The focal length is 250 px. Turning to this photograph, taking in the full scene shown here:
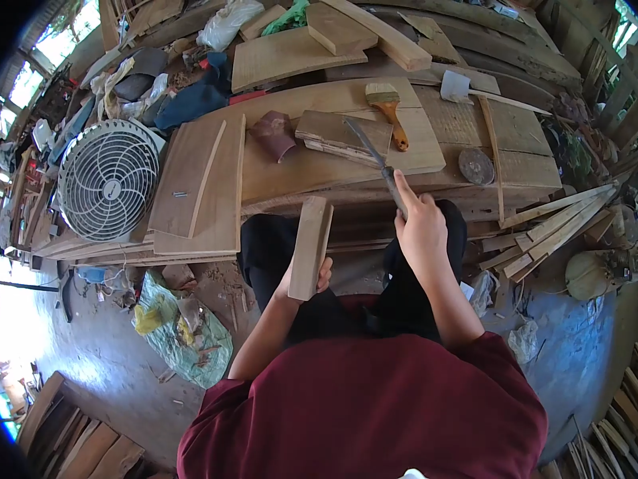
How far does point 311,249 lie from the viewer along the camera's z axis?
392mm

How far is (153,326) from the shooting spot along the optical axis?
1123 millimetres

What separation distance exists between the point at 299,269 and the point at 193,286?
3.253 feet

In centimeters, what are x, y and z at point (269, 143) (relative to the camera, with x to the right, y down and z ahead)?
(-10.1, -19.0, 45.5)

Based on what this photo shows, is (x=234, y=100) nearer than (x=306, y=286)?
No

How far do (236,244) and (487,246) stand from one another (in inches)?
41.37

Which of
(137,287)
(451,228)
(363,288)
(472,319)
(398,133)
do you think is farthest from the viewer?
(137,287)

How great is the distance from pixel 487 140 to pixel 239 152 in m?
0.588

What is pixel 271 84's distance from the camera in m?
0.543

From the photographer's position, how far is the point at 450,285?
32.1cm

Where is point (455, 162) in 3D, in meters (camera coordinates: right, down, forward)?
(0.307, -0.178, 0.475)

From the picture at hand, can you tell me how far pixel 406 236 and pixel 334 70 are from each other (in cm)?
43.2

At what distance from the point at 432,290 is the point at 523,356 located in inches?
45.40

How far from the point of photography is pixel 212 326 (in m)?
1.076

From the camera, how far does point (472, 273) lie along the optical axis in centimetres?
96.9

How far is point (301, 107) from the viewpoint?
1.590ft

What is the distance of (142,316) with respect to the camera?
106.2 centimetres

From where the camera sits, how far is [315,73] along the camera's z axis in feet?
1.736

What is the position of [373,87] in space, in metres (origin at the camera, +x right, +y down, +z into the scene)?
(0.117, -0.344, 0.468)

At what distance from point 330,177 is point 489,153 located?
1.345 ft

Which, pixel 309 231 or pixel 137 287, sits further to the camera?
pixel 137 287

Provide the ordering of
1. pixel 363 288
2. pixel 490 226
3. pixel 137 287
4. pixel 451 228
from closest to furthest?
1. pixel 451 228
2. pixel 490 226
3. pixel 363 288
4. pixel 137 287

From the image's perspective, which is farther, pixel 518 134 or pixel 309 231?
pixel 518 134
